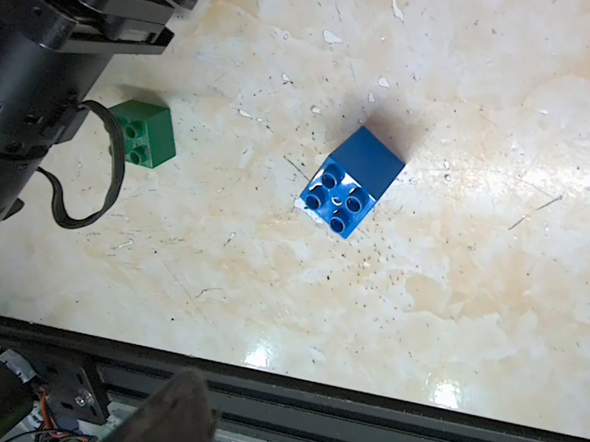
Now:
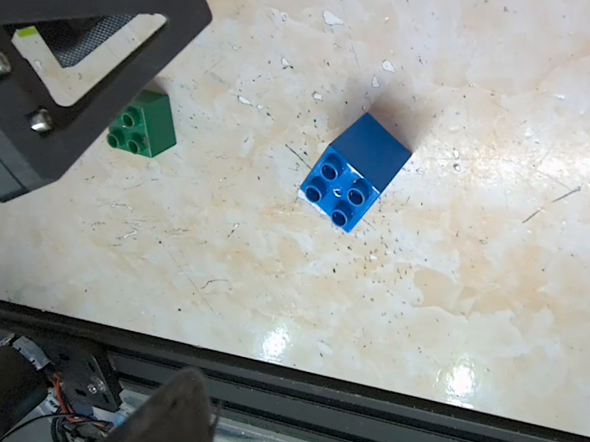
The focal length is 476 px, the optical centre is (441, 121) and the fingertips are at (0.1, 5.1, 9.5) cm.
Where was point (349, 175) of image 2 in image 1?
[347, 184]
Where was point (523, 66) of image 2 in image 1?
[509, 83]
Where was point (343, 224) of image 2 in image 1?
[340, 231]
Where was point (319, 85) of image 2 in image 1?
[318, 99]
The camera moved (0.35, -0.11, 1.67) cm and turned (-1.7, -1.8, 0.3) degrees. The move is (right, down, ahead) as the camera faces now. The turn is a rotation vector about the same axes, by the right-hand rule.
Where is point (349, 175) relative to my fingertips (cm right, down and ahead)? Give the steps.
Same point in image 1: (347, 184)
Lens distortion: small
Corrected for the turn = (347, 184) rotated by (1.7, 1.8, -0.3) degrees = (363, 170)
Disparity in x = 363 - 349 = 14 px
Pixels from centre = 363 - 441 = -78 px
Depth = (focal length · move right - pixels from centre · move ahead) / disparity = (476 · 0.35 - (-78) · 1.67) / 14 = (166.6 - (-130.26)) / 14 = 296.86 / 14 = 21.2 cm
Right of the camera ≈ -4.1 cm
Down from the camera ≈ 2.2 cm
Offset = (right, down, depth) - fingertips = (-4.1, 2.2, 21.2) - (0.1, 5.1, 9.5) = (-4.2, -2.9, 11.7) cm
Between the fingers? no
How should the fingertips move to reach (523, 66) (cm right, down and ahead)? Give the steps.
Same point in image 1: (509, 83)
Lens distortion: small
Corrected for the turn = (509, 83) rotated by (1.7, 1.8, -0.3) degrees = (524, 68)
Disparity in y = 68 - 66 = 2 px, too small to triangulate
Depth by eye ≈ 21.3 cm
Right of the camera ≈ 3.7 cm
Down from the camera ≈ -2.3 cm
Offset = (right, down, depth) - fingertips = (3.7, -2.3, 21.3) - (0.1, 5.1, 9.5) = (3.6, -7.4, 11.8) cm
Between the fingers? no
